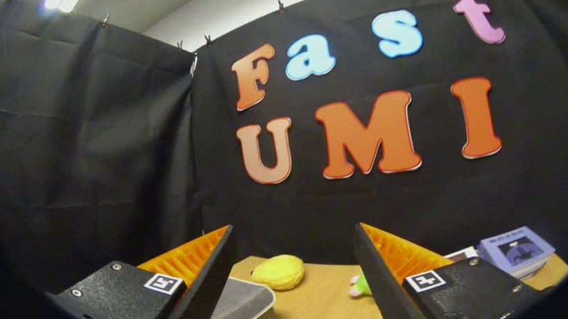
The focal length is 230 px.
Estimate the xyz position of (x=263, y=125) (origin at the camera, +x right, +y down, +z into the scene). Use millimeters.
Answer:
(-98, -183, 1067)

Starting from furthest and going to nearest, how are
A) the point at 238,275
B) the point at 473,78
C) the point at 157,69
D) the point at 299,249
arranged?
the point at 157,69 > the point at 299,249 > the point at 238,275 > the point at 473,78

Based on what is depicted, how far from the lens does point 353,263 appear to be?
0.799 metres

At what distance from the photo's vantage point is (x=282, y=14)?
1057 mm

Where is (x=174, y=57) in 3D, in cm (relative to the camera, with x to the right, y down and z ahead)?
(-78.0, -78.2, 131.7)

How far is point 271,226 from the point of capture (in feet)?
3.345

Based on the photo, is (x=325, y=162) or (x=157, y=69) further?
(x=157, y=69)

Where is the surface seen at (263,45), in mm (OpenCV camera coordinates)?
(-123, -714, 1115)

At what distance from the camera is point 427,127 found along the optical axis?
0.678 metres

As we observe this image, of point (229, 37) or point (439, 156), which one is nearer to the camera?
point (439, 156)

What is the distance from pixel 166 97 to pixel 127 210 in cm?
78.7

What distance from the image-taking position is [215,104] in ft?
4.101

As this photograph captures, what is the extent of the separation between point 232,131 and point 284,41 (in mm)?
608

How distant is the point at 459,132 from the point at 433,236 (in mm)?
429

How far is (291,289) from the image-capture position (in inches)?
25.03

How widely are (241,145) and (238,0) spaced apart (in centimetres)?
200.9

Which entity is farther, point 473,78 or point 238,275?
point 238,275

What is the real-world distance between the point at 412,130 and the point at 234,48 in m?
1.150

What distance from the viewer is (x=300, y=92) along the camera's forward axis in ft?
3.154

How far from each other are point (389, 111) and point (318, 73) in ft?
1.209

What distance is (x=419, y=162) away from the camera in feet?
2.267

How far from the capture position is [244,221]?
3.658 feet

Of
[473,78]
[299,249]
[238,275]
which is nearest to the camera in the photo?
[473,78]
